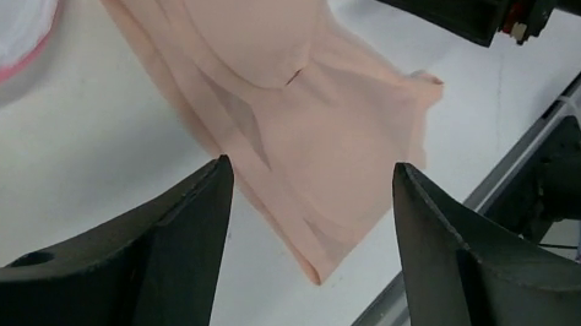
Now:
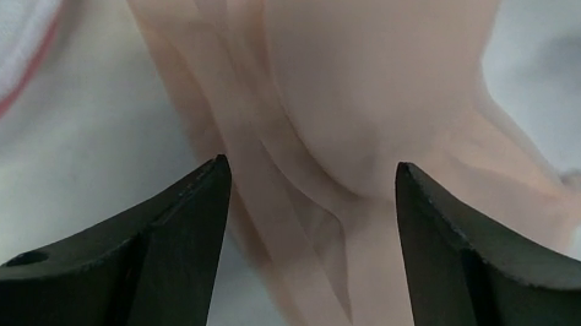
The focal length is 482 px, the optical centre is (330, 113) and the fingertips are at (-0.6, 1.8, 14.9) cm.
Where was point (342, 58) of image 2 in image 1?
[231, 4]
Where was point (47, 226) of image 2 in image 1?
[68, 131]
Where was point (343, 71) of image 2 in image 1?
[234, 12]
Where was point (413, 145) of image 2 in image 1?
[285, 53]
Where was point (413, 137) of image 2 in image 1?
[285, 49]
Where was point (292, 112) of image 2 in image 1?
[207, 40]
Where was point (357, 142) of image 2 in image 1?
[251, 53]
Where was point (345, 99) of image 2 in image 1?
[238, 28]
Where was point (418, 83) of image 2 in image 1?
[282, 15]
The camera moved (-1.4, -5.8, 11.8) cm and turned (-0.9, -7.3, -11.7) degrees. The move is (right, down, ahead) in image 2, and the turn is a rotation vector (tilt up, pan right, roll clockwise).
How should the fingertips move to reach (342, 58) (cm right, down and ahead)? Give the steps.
Match in image 1: (231, 4)
Lens distortion: small
Without the rotation = (231, 4) rotated by (0.9, 7.3, 11.7) degrees = (318, -14)
Disparity in y = -14 - 58 = -72 px
Pixels from centre = -14 - 113 = -127 px
Depth = (focal length · move down - pixels from centre · move ahead) / disparity = (482 · (-5.8) - (-127) · 11.8) / (-72) = (-2795.6 - (-1498.6)) / (-72) = -1297 / (-72) = 18.0 cm
Right of the camera = (x - centre x) · depth / focal length = (342 - 330) · 18.0 / 482 = 0.4 cm
Down from the camera = (y - centre y) · depth / focal length = (58 - 113) · 18.0 / 482 = -2.1 cm
From the fingertips = (right, down, depth) - fingertips = (0.4, -2.1, 18.0) - (-0.6, 1.8, 14.9) = (1.0, -3.9, 3.1) cm
Between the fingers? no
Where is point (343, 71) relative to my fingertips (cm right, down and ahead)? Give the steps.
Match in image 1: (234, 12)
Lens distortion: small
Without the rotation = (234, 12) rotated by (0.9, 7.3, 11.7) degrees = (319, -5)
Disparity in y = -5 - 71 = -76 px
Pixels from centre = -5 - 113 = -118 px
Depth = (focal length · move down - pixels from centre · move ahead) / disparity = (482 · (-5.8) - (-118) · 11.8) / (-76) = (-2795.6 - (-1392.4)) / (-76) = -1403.2 / (-76) = 18.5 cm
Right of the camera = (x - centre x) · depth / focal length = (343 - 330) · 18.5 / 482 = 0.5 cm
Down from the camera = (y - centre y) · depth / focal length = (71 - 113) · 18.5 / 482 = -1.6 cm
From the fingertips = (right, down, depth) - fingertips = (0.5, -1.6, 18.5) - (-0.6, 1.8, 14.9) = (1.1, -3.4, 3.6) cm
Between the fingers? no
